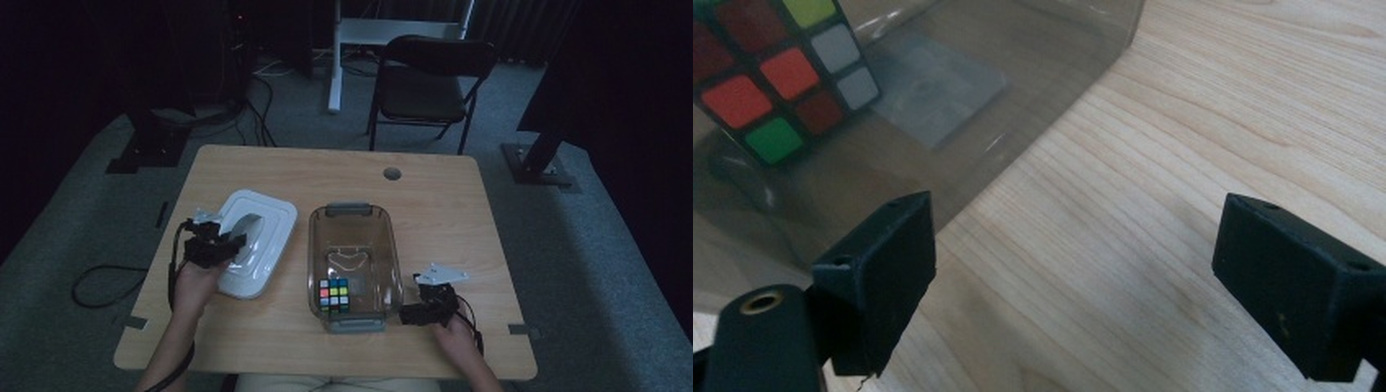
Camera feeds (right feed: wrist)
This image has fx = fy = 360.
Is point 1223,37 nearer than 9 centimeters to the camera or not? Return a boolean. False
